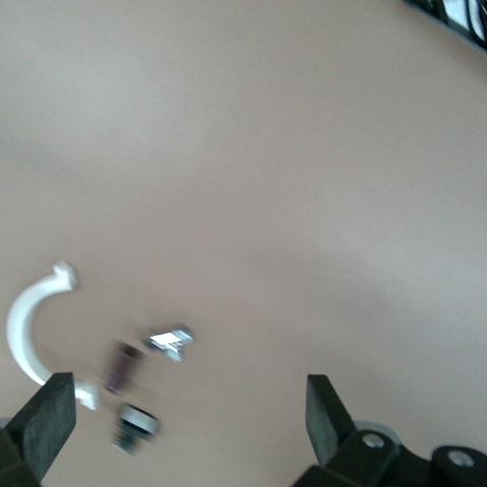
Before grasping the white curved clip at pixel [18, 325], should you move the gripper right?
No
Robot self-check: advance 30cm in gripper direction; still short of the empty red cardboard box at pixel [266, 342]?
Not in this picture
